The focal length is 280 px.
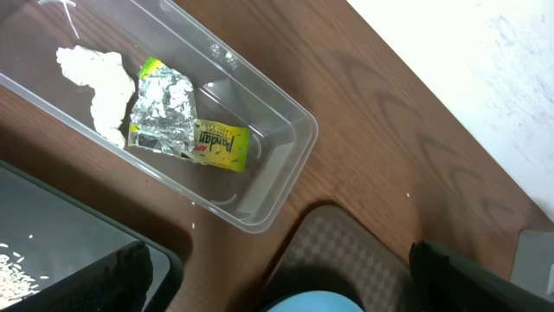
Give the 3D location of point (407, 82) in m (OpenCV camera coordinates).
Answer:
(0.231, -0.134, 0.506)

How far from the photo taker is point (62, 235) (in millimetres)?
264

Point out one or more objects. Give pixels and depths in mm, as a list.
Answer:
- yellow-green packet (217, 143): 330 mm
- wrapper (165, 117): 298 mm

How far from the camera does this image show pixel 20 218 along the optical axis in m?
0.253

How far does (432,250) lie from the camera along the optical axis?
0.083 metres

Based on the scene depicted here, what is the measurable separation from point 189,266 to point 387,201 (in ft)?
1.001

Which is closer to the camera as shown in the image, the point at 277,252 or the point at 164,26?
the point at 164,26

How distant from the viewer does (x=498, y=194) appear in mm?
571

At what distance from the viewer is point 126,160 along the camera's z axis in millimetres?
296

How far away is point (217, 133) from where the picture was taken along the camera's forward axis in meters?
0.333

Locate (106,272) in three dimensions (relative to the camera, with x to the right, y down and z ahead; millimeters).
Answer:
(-46, 30, 73)

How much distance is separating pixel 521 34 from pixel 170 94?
0.469 m

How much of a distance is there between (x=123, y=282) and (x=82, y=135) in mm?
265

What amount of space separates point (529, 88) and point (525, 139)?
121 mm

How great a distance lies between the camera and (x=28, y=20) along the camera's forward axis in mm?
280

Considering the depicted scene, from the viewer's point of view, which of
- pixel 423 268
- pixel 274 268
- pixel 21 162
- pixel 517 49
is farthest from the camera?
pixel 517 49

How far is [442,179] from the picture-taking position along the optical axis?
0.506 meters

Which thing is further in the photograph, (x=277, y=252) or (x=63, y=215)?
(x=277, y=252)
